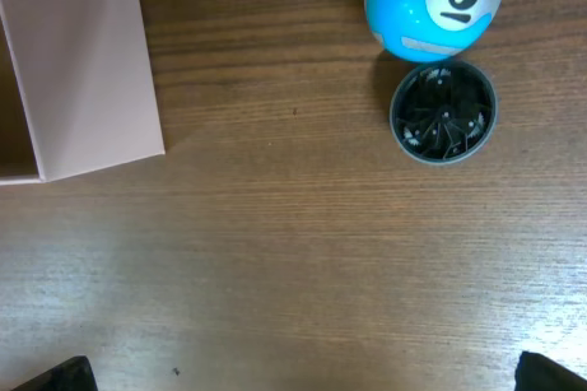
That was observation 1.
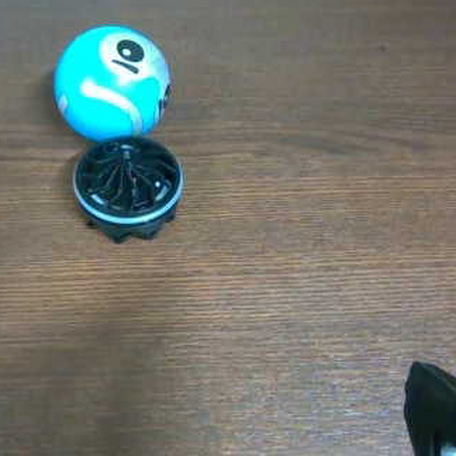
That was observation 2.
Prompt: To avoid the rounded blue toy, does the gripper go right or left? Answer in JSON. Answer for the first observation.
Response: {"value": "left"}

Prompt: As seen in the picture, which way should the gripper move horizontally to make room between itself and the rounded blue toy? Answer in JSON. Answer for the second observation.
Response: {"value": "right"}

